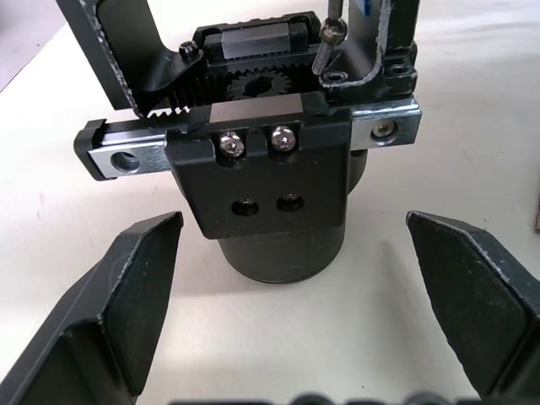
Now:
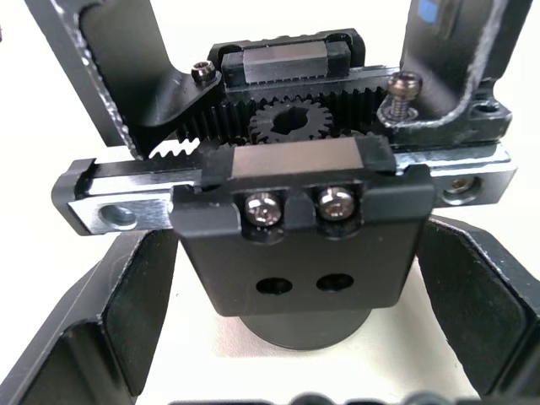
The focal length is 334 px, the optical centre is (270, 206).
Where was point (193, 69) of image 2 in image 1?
[180, 48]
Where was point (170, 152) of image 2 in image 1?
[164, 112]
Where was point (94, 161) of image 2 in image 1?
[105, 121]
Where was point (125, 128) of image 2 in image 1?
[129, 91]
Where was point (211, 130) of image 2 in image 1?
[197, 98]
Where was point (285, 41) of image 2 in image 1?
[256, 24]
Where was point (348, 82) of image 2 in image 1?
[306, 55]
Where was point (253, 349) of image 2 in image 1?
[240, 286]
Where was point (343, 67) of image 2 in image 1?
[302, 43]
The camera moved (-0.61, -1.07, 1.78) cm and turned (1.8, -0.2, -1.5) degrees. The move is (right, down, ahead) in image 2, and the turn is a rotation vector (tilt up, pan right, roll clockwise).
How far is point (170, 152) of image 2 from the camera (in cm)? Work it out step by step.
Same point in image 1: (164, 112)
Lens distortion: small
Corrected for the turn = (164, 112) rotated by (-1.8, 0.2, 1.5) degrees = (169, 121)
Disparity in y = 121 − 152 = -31 px
Pixels from centre = 121 − 206 = -85 px
Depth = (focal length × move down − pixels from centre × move ahead) / disparity = (334 × (-1.07) − (-85) × 1.78) / (-31) = (-357.38 − (-151.3)) / (-31) = -206.08 / (-31) = 6.6 cm
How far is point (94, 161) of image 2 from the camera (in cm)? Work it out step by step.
Same point in image 1: (105, 121)
Lens distortion: small
Corrected for the turn = (105, 121) rotated by (-1.8, 0.2, 1.5) degrees = (110, 128)
Disparity in y = 128 − 161 = -33 px
Pixels from centre = 128 − 206 = -78 px
Depth = (focal length × move down − pixels from centre × move ahead) / disparity = (334 × (-1.07) − (-78) × 1.78) / (-33) = (-357.38 − (-138.84)) / (-33) = -218.54 / (-33) = 6.6 cm
